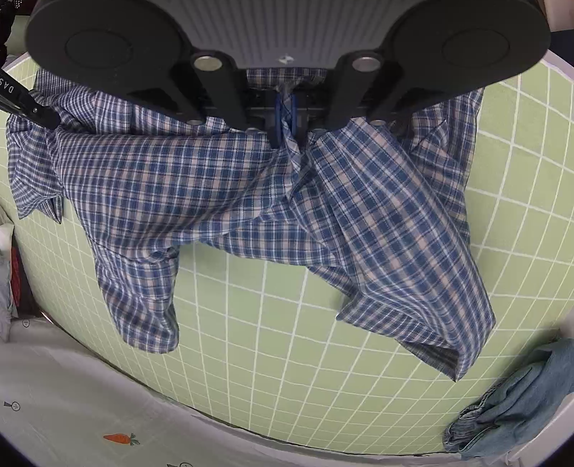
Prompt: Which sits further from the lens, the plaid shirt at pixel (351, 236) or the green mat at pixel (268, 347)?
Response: The green mat

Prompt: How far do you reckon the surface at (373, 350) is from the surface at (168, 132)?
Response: 285 mm

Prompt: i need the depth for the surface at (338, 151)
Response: 135 mm

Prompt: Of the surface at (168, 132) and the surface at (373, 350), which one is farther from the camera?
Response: The surface at (373, 350)

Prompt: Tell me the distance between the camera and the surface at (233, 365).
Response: 309 mm

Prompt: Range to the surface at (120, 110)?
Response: 167 mm

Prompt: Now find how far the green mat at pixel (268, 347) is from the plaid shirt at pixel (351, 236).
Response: 210 mm

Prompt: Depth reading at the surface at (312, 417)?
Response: 318 mm

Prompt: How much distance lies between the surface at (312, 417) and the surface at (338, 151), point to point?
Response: 401 mm

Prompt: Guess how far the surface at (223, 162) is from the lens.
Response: 158 mm

